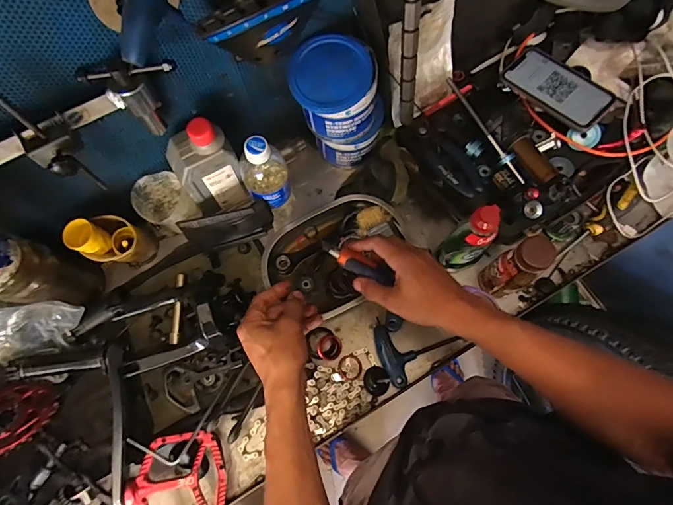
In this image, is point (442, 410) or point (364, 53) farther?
point (442, 410)

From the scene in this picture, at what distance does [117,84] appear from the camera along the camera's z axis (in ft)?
1.291

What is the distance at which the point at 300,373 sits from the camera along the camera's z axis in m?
0.437

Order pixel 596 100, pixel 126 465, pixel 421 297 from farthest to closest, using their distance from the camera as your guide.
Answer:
1. pixel 596 100
2. pixel 126 465
3. pixel 421 297

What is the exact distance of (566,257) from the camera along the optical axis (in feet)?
1.951

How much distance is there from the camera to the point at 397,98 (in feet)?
1.872

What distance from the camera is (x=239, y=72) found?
49.0cm

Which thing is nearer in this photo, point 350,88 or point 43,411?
point 350,88

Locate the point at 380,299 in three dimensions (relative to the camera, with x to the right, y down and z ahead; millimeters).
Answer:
(53, 56, 473)

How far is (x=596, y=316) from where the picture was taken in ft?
3.084

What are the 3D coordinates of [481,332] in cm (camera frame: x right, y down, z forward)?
(15.4, 8.4, 42.3)

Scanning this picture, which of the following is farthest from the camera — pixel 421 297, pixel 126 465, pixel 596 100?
pixel 596 100

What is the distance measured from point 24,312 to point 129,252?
0.141m

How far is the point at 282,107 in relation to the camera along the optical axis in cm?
58.9

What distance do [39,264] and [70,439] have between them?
0.803 feet

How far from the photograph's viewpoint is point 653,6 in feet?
1.742

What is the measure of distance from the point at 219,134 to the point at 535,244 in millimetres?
398

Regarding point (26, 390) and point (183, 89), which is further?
point (26, 390)

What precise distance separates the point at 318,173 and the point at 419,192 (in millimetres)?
165

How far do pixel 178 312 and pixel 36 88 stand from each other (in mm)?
315

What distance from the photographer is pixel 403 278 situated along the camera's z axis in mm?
450

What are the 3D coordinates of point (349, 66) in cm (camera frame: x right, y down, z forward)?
(1.6, -22.5, 48.2)

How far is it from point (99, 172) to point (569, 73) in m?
0.658
